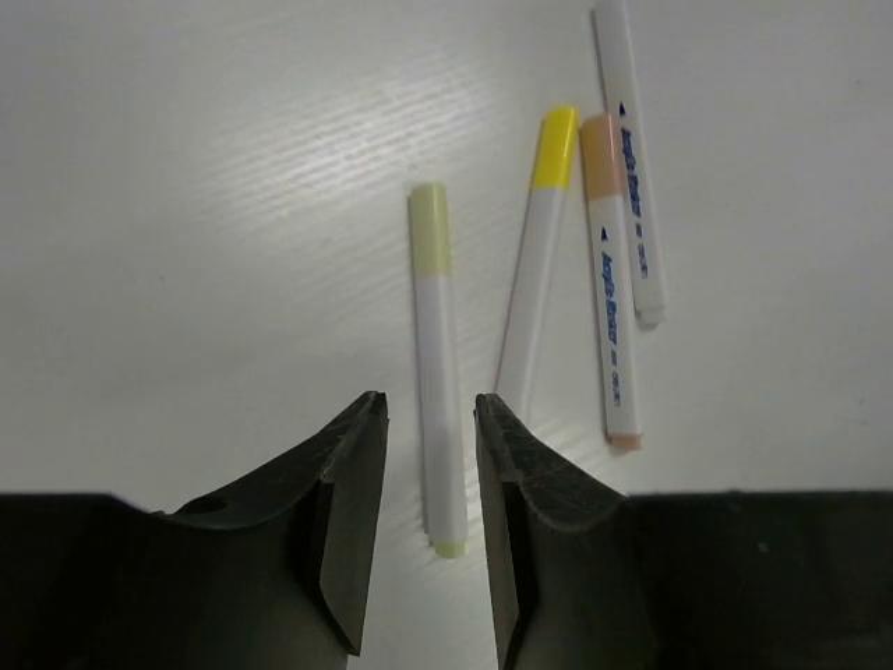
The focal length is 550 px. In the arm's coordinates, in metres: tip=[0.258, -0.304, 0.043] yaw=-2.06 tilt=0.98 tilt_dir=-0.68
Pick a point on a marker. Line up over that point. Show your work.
Marker: at (600, 138)
Going straight down, the gripper lands at: (406, 398)
Gap right in the image ≈ 0.070 m
Gap up in the image ≈ 0.092 m
Image right, in the arm's axes = (cos(yaw), sin(yaw)) = (cos(-2.06), sin(-2.06)) = (-0.470, -0.883)
Image up, in the arm's axes = (-sin(yaw), cos(yaw)) = (0.883, -0.470)
Move = gap right · image right + gap up · image up = 0.070 · (-0.470, -0.883) + 0.092 · (0.883, -0.470) = (0.048, -0.105) m
Target = tip + move = (0.258, -0.304) + (0.048, -0.105) = (0.306, -0.409) m
Distance to move = √(0.048² + (-0.105)²) = 0.115 m
Lined up to begin with (within 0.02 m)? 0.115 ≥ 0.02, so no
